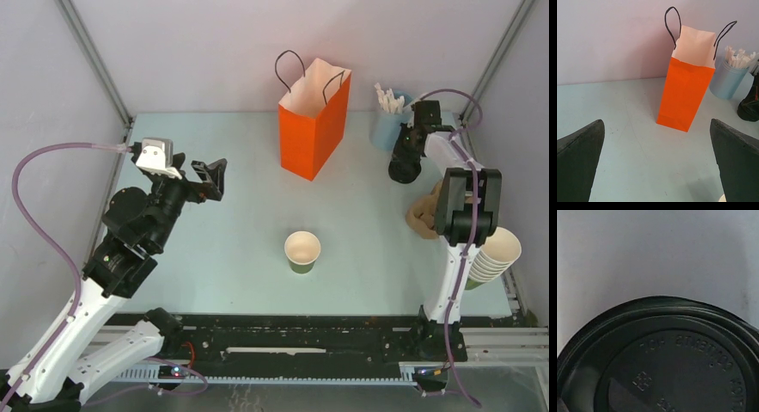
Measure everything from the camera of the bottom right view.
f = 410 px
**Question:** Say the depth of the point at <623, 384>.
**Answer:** 0.149 meters

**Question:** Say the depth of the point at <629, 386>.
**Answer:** 0.149 meters

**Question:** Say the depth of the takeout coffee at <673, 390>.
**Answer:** 0.150 meters

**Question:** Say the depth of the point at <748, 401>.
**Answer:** 0.152 meters

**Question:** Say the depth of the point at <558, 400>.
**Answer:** 0.129 meters

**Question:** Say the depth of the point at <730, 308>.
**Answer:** 0.188 meters

